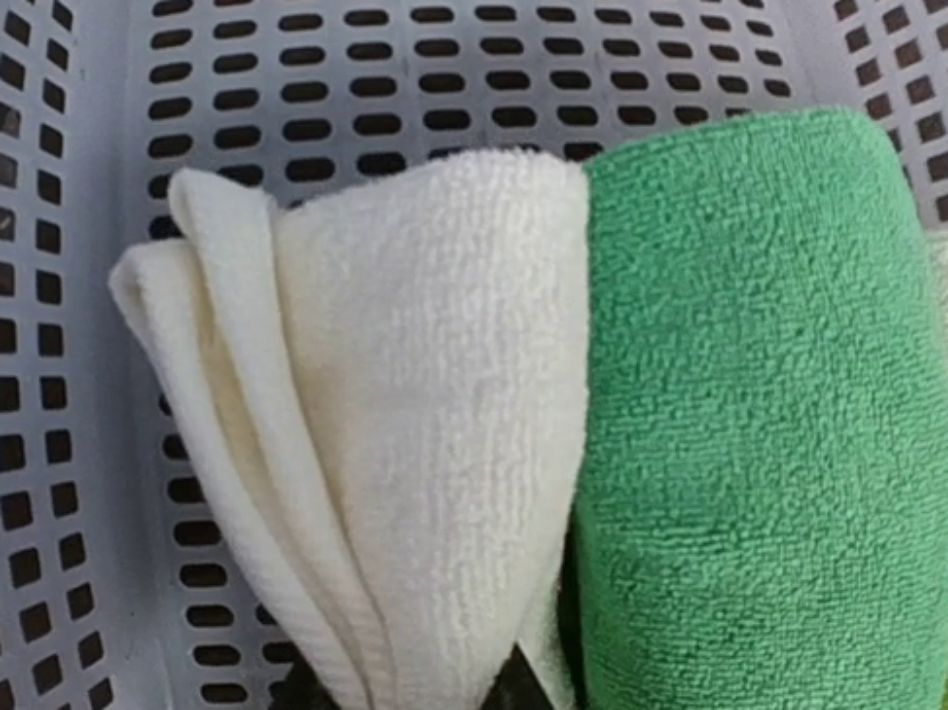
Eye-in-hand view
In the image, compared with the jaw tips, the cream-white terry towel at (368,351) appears higher.
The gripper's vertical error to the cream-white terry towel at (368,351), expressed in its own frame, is 2 inches up.
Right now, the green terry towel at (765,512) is 2 inches from the gripper tips.
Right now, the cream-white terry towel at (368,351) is 2 inches from the gripper tips.
